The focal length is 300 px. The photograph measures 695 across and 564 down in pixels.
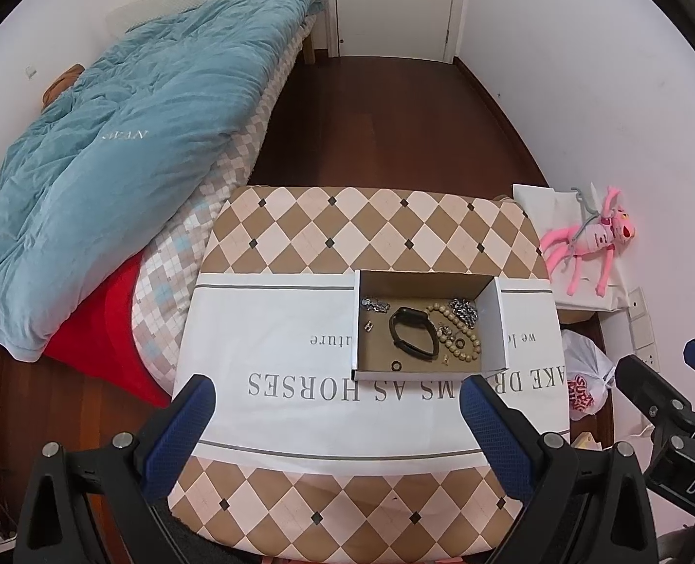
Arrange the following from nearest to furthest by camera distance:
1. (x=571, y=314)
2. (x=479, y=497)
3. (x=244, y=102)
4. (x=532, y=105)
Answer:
(x=479, y=497) → (x=244, y=102) → (x=571, y=314) → (x=532, y=105)

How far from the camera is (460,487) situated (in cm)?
29.0

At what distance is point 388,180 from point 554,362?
943 mm

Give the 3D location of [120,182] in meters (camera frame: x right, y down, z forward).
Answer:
(-0.334, -0.152, 0.331)

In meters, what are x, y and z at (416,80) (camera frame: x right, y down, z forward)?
(0.455, -1.288, 1.562)

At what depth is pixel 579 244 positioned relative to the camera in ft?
2.308

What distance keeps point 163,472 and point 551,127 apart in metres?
1.436

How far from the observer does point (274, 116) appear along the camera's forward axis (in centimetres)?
135.1

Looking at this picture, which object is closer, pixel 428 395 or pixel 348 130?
pixel 428 395

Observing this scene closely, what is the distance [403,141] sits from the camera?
124.6 centimetres

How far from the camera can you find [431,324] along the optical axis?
1.225 ft

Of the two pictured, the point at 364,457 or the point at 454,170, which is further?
the point at 454,170

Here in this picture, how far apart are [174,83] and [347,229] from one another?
1.522ft

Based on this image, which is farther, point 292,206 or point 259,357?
point 292,206

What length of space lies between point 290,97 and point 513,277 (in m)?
1.575

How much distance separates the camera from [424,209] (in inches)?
18.92

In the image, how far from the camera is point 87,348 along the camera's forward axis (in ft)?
1.196

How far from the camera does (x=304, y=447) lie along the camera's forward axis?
320 mm

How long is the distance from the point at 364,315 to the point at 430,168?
3.249 feet

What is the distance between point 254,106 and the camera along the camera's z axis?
568 millimetres

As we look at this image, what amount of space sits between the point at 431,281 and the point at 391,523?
1.021 feet

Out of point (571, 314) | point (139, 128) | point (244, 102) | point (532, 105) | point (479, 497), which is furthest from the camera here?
point (532, 105)

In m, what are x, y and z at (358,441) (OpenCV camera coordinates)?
(0.015, 0.191, 0.323)
